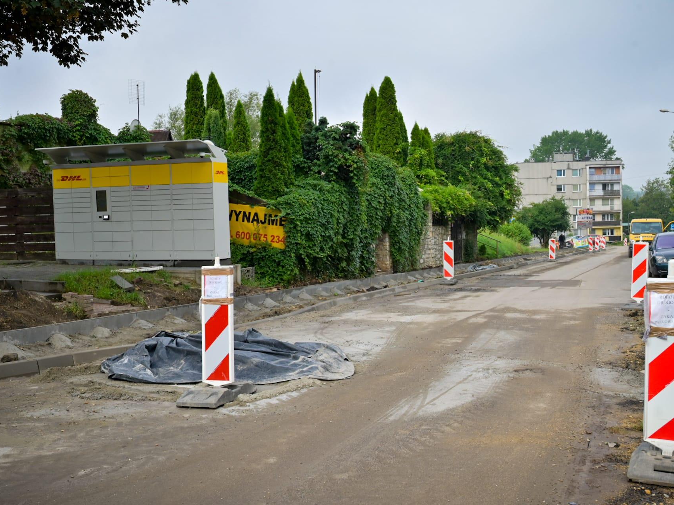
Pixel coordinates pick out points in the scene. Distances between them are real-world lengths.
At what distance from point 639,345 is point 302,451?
655cm

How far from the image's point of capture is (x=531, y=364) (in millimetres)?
8569

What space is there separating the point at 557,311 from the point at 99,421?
10365mm

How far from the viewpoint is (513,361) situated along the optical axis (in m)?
8.72

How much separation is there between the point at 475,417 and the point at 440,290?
13796 mm

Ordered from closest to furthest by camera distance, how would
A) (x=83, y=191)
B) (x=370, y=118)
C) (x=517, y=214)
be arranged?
(x=83, y=191) < (x=370, y=118) < (x=517, y=214)

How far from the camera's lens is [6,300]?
10.8 meters

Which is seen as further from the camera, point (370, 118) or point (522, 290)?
point (370, 118)

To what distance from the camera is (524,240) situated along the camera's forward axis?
52636mm

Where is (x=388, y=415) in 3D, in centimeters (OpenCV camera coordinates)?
(49, 156, 625)

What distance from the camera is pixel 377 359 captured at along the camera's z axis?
911 cm

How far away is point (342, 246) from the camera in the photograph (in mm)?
19908

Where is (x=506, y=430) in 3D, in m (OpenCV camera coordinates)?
(1.50, 1.58, 5.75)

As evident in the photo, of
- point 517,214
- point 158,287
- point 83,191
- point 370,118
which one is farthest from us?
point 517,214

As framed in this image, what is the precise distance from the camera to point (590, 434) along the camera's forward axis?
563cm

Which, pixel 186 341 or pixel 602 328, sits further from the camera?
pixel 602 328

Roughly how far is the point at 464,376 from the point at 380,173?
1567 centimetres

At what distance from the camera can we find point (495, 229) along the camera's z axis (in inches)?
1604

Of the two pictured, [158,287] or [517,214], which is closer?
[158,287]

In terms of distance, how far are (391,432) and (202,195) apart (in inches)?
422

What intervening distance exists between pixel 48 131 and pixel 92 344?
16942mm

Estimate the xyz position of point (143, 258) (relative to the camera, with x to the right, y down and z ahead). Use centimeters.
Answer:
(-470, 14, 1600)

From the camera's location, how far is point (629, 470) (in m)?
4.59
